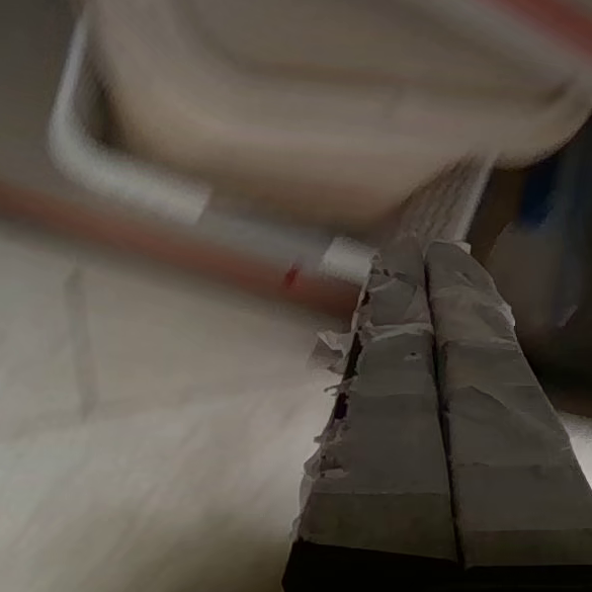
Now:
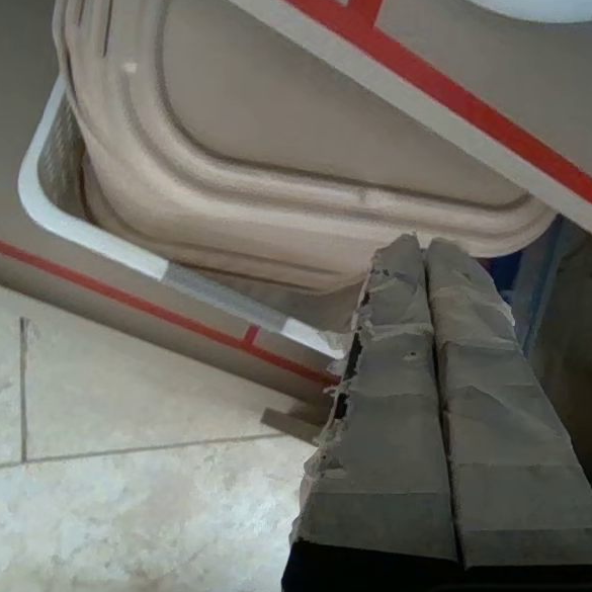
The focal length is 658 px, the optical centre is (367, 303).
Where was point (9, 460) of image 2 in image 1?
[80, 406]
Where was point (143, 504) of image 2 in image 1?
[207, 442]
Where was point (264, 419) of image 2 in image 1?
[314, 355]
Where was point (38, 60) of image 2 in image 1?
[57, 12]
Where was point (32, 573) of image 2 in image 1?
[112, 515]
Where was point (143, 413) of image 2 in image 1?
[198, 356]
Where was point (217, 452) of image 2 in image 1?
[272, 389]
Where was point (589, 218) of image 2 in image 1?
out of view
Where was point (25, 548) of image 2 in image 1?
[102, 490]
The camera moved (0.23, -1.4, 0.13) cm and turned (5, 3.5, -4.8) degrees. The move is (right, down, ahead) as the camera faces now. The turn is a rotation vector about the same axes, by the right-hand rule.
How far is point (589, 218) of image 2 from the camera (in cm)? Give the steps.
In image 1: out of view, so can't triangulate
Estimated depth ≈ 24.2 cm
